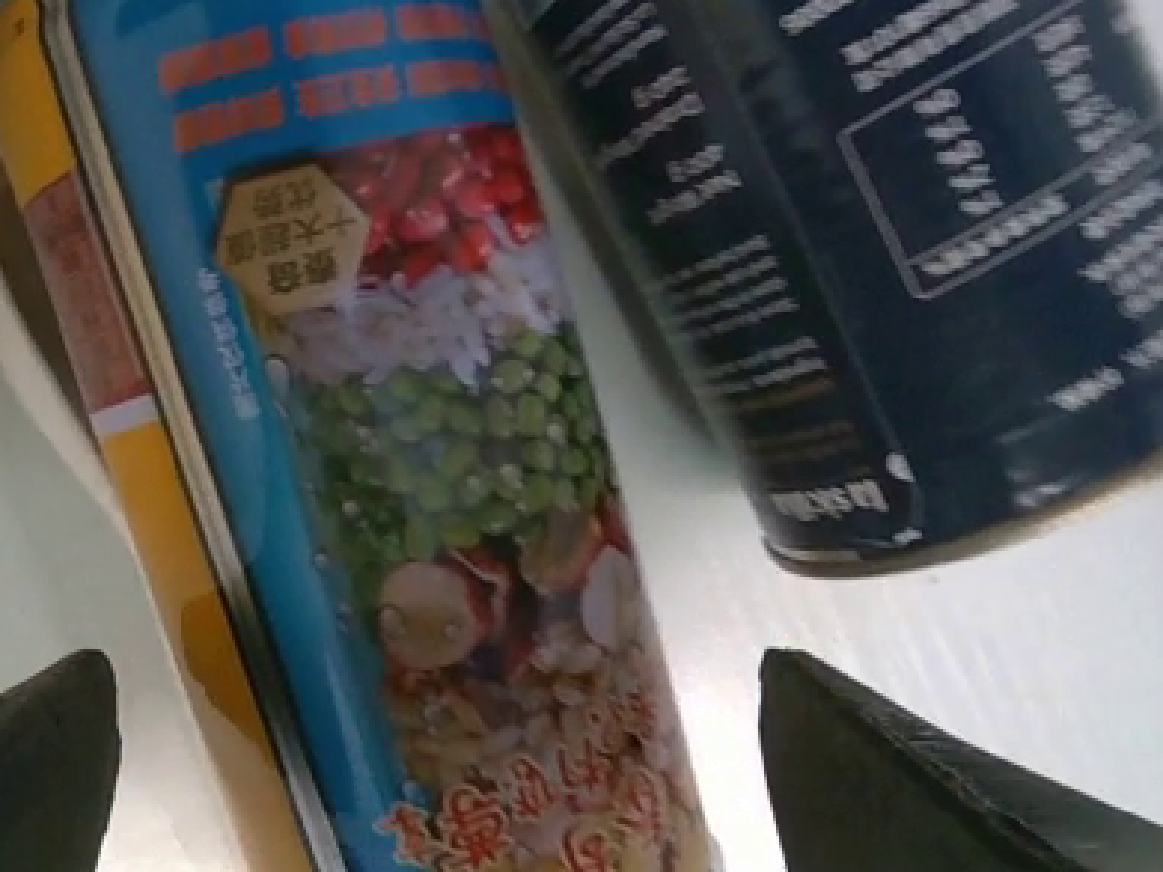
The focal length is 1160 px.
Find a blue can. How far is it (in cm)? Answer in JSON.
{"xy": [414, 480], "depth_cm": 13.2}
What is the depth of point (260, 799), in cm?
14.3
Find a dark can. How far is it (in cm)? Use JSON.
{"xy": [890, 183], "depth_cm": 13.4}
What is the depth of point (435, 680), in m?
0.134
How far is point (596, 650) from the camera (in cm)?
14.2
